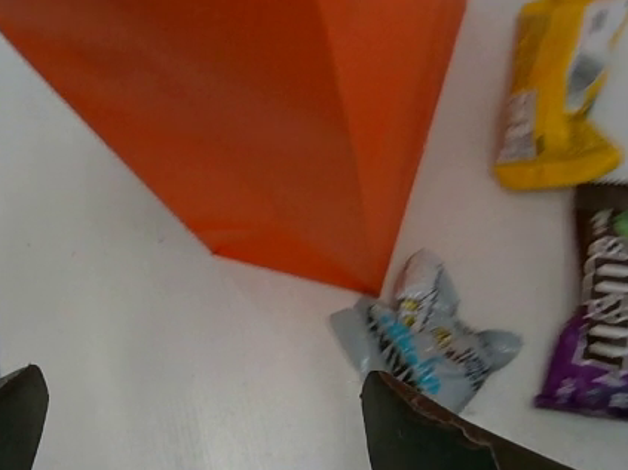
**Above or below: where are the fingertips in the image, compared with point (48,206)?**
Below

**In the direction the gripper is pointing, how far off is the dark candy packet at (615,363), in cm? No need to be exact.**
Approx. 8 cm

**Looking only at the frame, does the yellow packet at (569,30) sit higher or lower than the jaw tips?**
Higher

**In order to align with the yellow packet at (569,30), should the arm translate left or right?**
Right

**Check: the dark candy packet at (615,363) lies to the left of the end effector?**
No

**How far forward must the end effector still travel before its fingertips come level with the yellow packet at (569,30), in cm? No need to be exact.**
Approx. 25 cm

